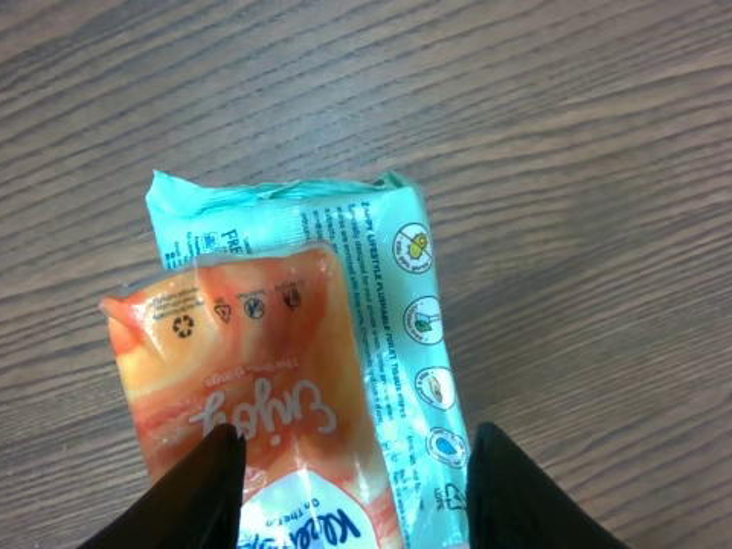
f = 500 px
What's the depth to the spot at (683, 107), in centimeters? Estimated at 24.8 cm.
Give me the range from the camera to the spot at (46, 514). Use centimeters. I'd estimate 23.0 cm.
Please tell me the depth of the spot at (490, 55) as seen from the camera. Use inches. The spot at (490, 55) sits about 9.4 in away.
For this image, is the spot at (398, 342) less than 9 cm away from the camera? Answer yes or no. No
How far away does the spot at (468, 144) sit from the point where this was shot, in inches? It's 9.4 in away.
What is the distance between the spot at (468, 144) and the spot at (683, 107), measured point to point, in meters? Estimated: 0.110 m.
